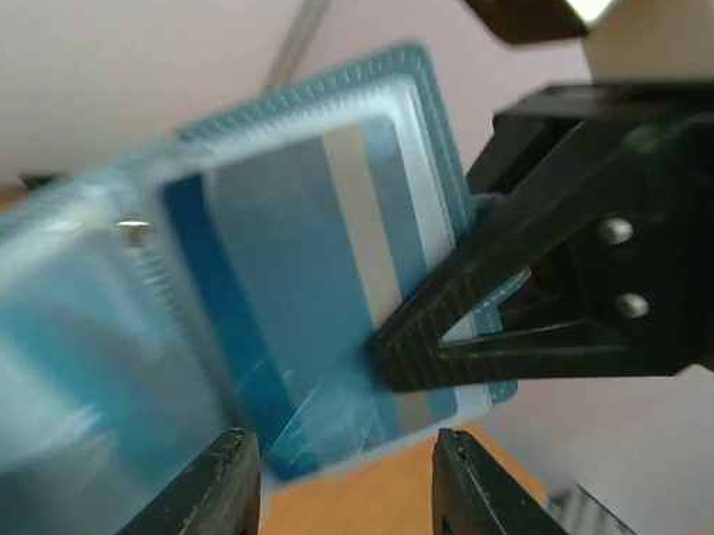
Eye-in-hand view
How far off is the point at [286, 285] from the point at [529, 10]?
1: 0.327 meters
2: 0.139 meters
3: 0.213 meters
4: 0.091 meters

4

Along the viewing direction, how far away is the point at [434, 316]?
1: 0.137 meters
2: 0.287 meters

1

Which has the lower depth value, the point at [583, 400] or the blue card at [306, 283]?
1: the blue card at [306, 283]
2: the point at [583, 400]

1

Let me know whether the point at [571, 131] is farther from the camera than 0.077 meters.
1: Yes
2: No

1

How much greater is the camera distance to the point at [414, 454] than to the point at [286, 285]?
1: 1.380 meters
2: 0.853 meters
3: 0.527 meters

3

